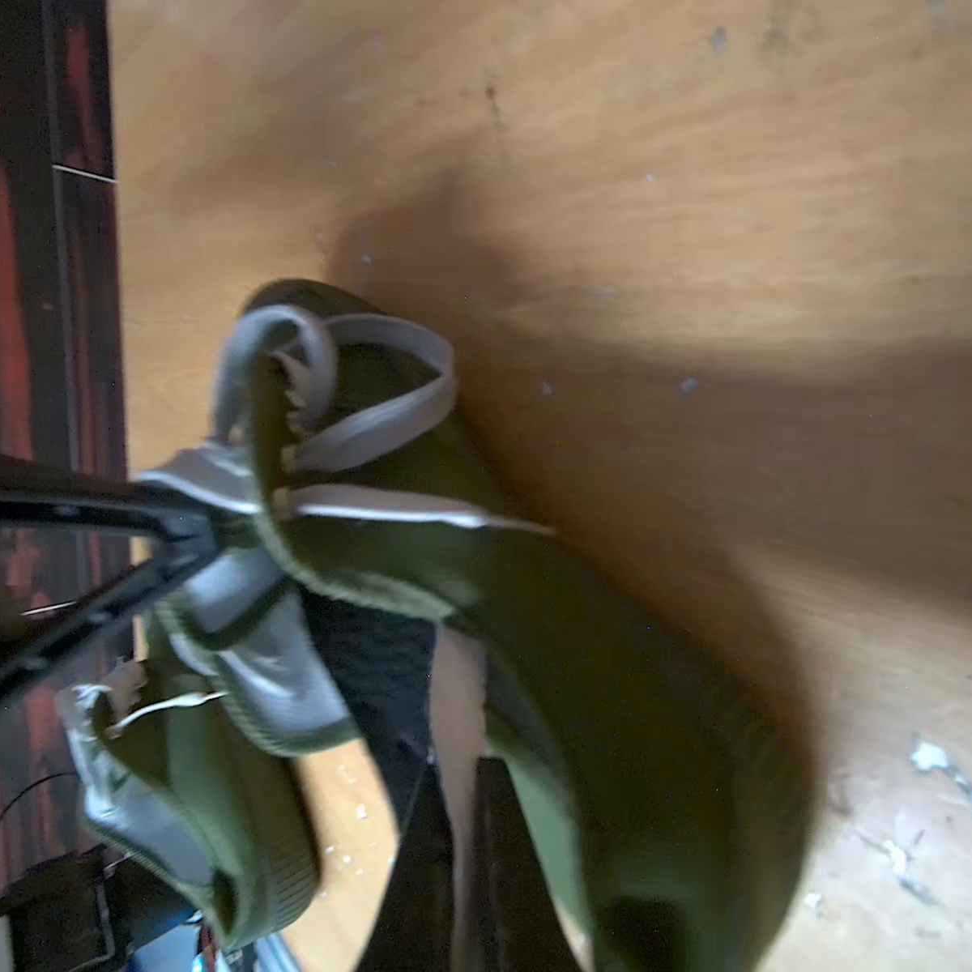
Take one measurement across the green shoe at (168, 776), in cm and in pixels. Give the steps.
Actual size: about 19.3 cm
Edge pixels: (80, 685), (301, 912)
Size in pixels = sqrt((301 - 80)^2 + (912 - 685)^2) = 317 px
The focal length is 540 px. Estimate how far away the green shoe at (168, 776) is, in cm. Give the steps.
Depth = focal length * actual size / size in pixels = 540 * 19.3 / 317 = 32.9 cm
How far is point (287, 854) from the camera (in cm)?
31.7
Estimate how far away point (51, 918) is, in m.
0.40
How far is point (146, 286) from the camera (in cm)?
48.8
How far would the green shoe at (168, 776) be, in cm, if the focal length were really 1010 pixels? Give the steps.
Depth = focal length * actual size / size in pixels = 1010 * 19.3 / 317 = 61.5 cm
